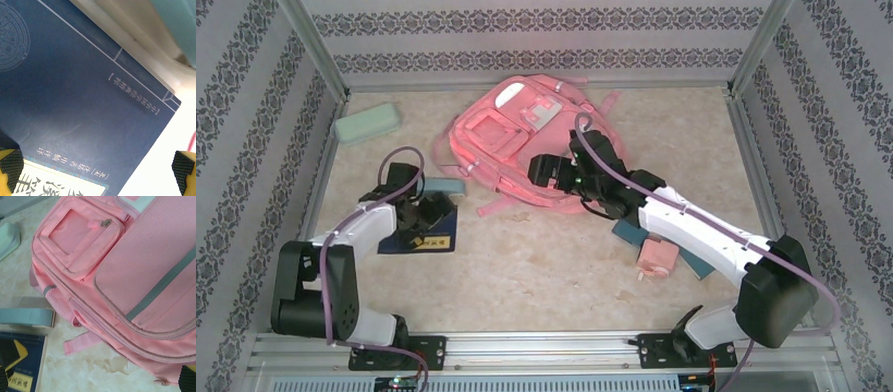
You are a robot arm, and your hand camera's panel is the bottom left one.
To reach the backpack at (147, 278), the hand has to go right.
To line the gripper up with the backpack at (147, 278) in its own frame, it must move 1.2 cm up.
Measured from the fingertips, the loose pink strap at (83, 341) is 23.7 cm away.
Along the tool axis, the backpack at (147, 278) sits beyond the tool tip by 13.3 cm.
